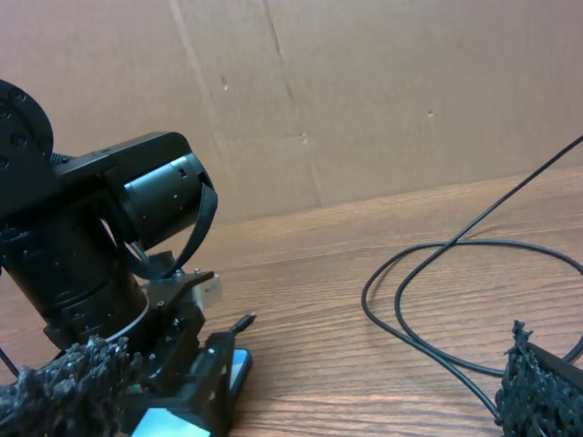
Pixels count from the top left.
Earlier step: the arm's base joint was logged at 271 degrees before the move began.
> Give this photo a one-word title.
Robotics
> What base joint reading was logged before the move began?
271 degrees
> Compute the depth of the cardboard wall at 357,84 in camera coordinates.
562 mm
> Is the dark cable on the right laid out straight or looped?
Looped
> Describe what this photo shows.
A black robot arm reaches in from the left over a wood-grain surface, with a flat, pale blue object beneath its end. A dark cable lies on the right side of the surface, and a plain brown wall stands behind everything. Dark, rough-textured gripper tips show at the bottom corners.
